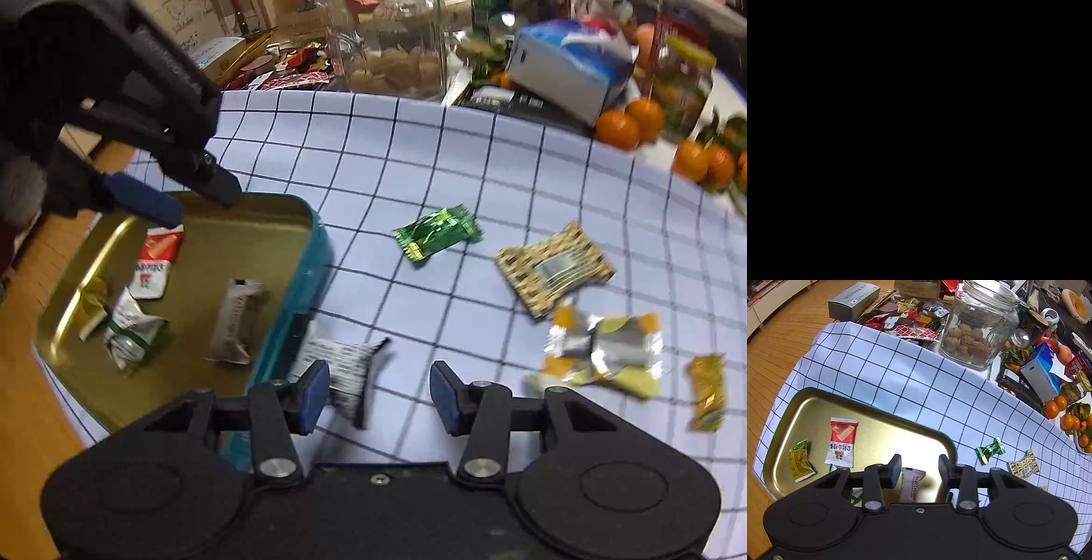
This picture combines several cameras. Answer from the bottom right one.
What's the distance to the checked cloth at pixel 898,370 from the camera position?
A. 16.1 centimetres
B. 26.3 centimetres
B. 26.3 centimetres
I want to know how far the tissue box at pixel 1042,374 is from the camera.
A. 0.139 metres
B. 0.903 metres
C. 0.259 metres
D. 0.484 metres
C. 0.259 metres
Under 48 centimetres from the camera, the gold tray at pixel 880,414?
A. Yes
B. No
A. Yes
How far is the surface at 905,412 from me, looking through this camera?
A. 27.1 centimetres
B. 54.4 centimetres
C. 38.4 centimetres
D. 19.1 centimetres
A. 27.1 centimetres
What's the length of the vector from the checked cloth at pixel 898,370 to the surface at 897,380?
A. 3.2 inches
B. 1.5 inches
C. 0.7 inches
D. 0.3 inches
C. 0.7 inches
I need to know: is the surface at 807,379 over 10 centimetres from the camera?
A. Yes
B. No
A. Yes
